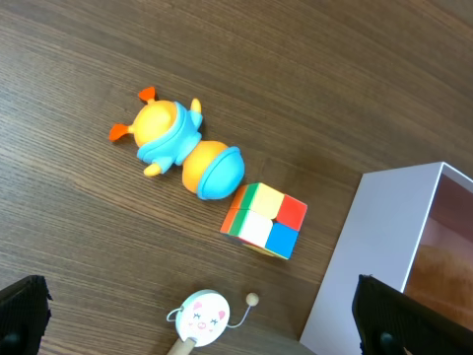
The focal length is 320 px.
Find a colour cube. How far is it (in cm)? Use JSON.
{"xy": [266, 213], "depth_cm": 26.5}
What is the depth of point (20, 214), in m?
0.26
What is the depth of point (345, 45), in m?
0.37
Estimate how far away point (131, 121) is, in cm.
29.6
